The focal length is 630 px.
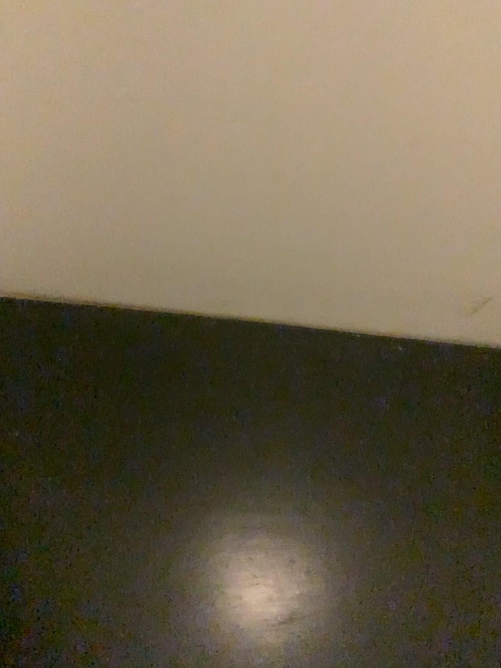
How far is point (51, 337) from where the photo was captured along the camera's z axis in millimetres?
1247

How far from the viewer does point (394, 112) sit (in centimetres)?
88

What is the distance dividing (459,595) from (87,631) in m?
0.67

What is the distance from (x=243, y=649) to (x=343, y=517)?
29 cm

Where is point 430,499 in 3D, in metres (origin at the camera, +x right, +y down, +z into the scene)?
(0.36, 0.33, 1.27)

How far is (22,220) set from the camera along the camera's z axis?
1.06 m

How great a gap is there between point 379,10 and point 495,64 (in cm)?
19

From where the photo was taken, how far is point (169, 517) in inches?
44.4

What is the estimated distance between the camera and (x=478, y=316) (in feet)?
4.50

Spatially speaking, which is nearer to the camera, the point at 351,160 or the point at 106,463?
the point at 351,160

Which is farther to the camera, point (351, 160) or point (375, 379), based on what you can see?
point (375, 379)

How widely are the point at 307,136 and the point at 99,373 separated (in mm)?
612

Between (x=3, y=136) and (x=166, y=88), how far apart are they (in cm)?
25

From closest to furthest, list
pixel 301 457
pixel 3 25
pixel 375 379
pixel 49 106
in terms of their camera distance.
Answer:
1. pixel 3 25
2. pixel 49 106
3. pixel 301 457
4. pixel 375 379

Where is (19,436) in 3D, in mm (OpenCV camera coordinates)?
(-411, 181, 1136)

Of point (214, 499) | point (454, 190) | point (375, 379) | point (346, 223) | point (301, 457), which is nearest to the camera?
point (454, 190)

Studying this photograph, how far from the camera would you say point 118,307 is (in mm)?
1305

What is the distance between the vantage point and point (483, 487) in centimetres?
131

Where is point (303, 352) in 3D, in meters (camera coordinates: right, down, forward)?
(0.12, 0.04, 1.37)

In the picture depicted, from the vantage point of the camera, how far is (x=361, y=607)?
113 cm

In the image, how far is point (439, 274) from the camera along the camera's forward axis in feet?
4.04

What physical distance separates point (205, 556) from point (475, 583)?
20.3 inches
